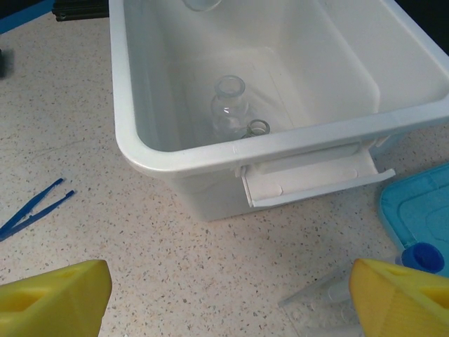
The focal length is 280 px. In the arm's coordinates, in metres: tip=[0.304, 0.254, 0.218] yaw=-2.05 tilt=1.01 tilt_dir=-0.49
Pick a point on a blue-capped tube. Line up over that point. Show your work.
Blue-capped tube: at (421, 257)
Where the gripper would land: (226, 315)
Offset right in the image ~ 0.098 m
Offset up in the image ~ 0.015 m
Image right, in the arm's axes = (cos(yaw), sin(yaw)) = (cos(-2.05), sin(-2.05)) = (-0.461, -0.887)
Image up, in the arm's axes = (-sin(yaw), cos(yaw)) = (0.887, -0.461)
Move = offset right * image right + offset up * image up = 0.098 * (-0.461, -0.887) + 0.015 * (0.887, -0.461) = (-0.032, -0.094) m
New position = tip + move = (0.304, 0.254) + (-0.032, -0.094) = (0.272, 0.160) m
Length of the move = sqrt((-0.032)**2 + (-0.094)**2) = 0.099 m
Lined up before moving (within 0.02 m)? 0.099 >= 0.02, so no
